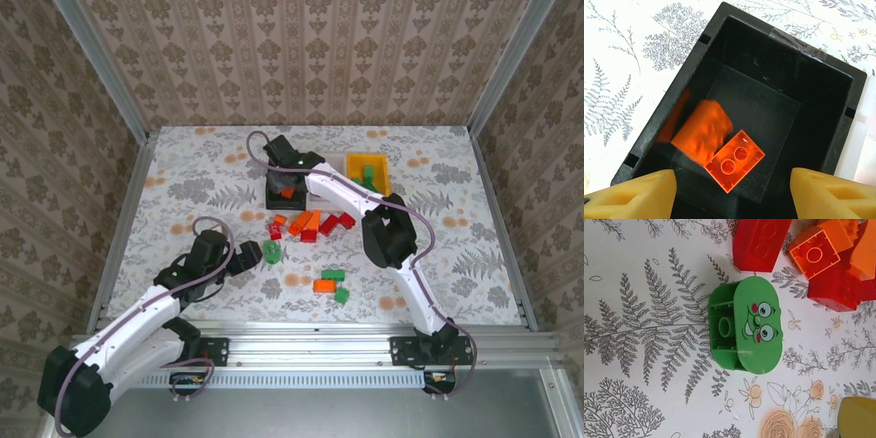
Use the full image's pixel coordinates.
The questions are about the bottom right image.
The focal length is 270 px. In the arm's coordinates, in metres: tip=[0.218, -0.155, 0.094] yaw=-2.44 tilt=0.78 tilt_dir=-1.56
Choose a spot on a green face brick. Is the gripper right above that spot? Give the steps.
Green face brick: at (748, 326)
Going straight down, the gripper lands at: (635, 383)
Error right in the image ≈ 0.061 m
Error up in the image ≈ 0.034 m
Image right, in the arm's axes = (cos(yaw), sin(yaw)) = (cos(-2.44), sin(-2.44)) = (-0.764, -0.645)
Image up, in the arm's axes = (-sin(yaw), cos(yaw)) = (0.645, -0.764)
Move = error right × image right + error up × image up = 0.061 × (-0.764, -0.645) + 0.034 × (0.645, -0.764) = (-0.025, -0.065) m
New position = tip + move = (0.218, -0.155) + (-0.025, -0.065) = (0.193, -0.220) m
Length of the move = √((-0.025)² + (-0.065)²) = 0.070 m
Lined up (within 0.02 m)? 0.070 ≥ 0.02, so no
